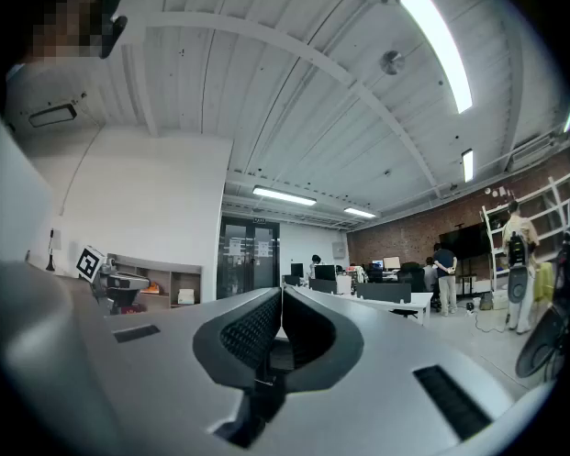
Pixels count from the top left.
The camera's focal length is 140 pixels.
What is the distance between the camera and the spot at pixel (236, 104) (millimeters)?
~1118 millimeters
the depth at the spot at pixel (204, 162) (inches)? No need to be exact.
~54 inches
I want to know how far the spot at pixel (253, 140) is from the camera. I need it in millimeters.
~1651 millimeters
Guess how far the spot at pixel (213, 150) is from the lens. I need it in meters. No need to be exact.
~1.44 meters
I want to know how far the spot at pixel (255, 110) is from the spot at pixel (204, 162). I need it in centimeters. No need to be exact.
~82 centimeters
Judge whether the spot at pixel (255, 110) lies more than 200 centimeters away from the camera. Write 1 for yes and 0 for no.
0
